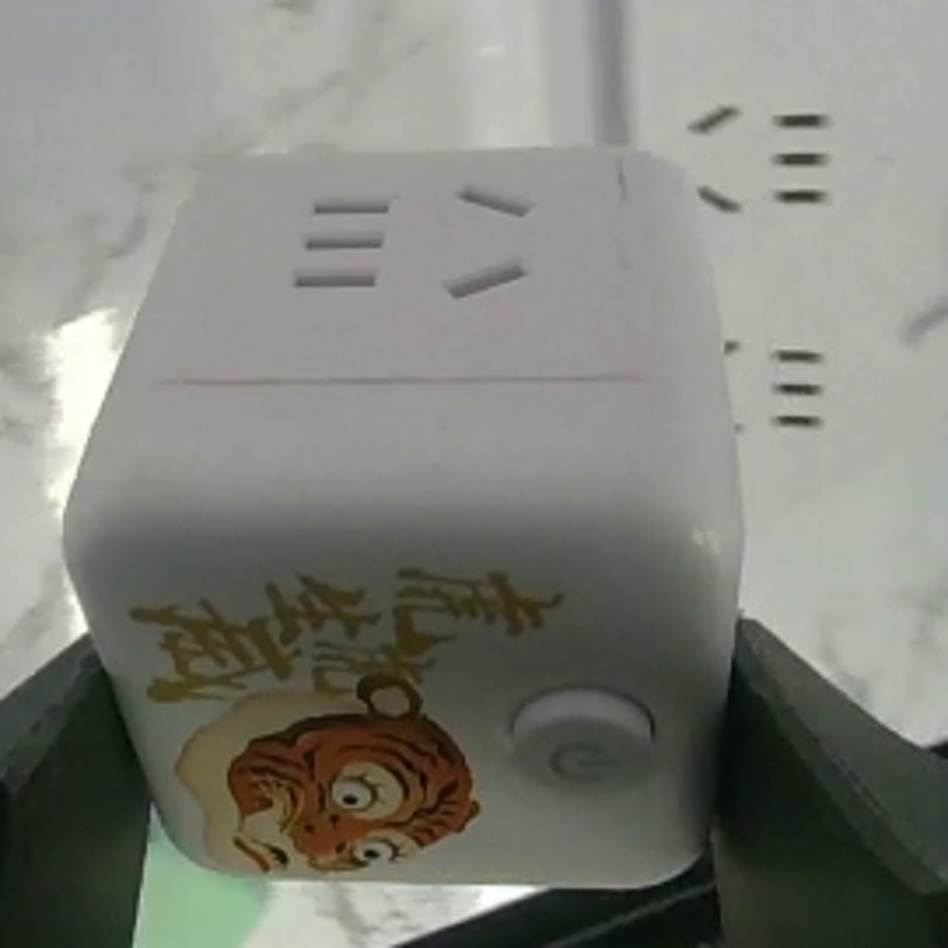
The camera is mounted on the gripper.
The white plastic socket cube at <400, 533> is approximately 54 millimeters in width.
From where the picture was taken, the white plastic socket cube at <400, 533> is about 108 millimeters away.
